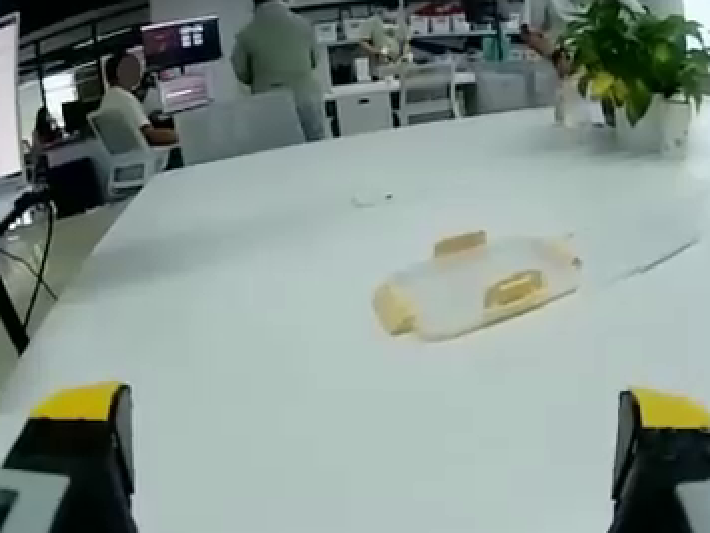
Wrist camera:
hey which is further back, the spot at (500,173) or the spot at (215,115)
It would be the spot at (215,115).
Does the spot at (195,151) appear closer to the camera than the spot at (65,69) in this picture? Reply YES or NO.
YES
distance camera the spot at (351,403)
Roughly 29.3 cm from the viewpoint.
